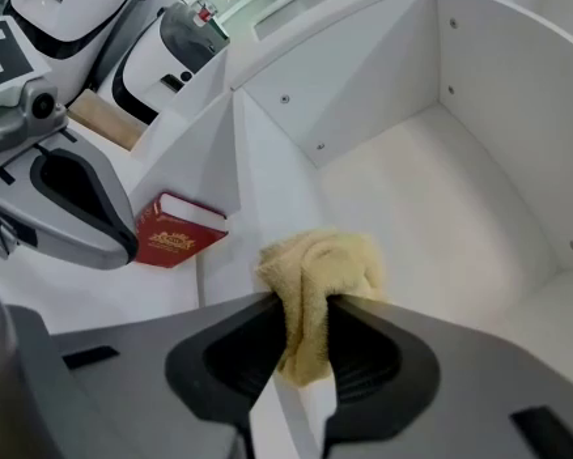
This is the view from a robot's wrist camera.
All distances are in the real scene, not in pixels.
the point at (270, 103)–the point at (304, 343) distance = 28.5 cm
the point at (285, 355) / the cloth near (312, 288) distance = 4.9 cm
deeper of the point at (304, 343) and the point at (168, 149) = The point at (168, 149)
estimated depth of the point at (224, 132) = 27.9 cm
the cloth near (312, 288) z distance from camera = 10.2 cm
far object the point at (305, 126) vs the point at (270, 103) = The point at (305, 126)
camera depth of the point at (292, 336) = 10.7 cm
